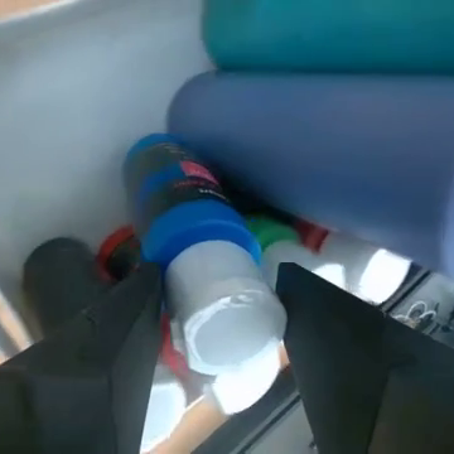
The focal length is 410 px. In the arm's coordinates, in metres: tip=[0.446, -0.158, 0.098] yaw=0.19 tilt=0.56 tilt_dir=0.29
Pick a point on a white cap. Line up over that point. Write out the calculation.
White cap: at (220, 293)
Spot straight below the gripper: (226, 298)
Error right in the image: about -0.012 m
Error up in the image: about 0.011 m
Image right, in the arm's axes = (cos(yaw), sin(yaw)) = (cos(0.19), sin(0.19)) = (0.982, 0.189)
Image up, in the arm's axes = (-sin(yaw), cos(yaw)) = (-0.189, 0.982)
Move = error right * image right + error up * image up = -0.012 * (0.982, 0.189) + 0.011 * (-0.189, 0.982) = (-0.014, 0.009) m
Target = tip + move = (0.446, -0.158) + (-0.014, 0.009) = (0.432, -0.149) m
Length of the move = sqrt((-0.014)^2 + 0.009^2) = 0.017 m
Lined up to begin with (within 0.02 m)? 0.017 < 0.02, so yes
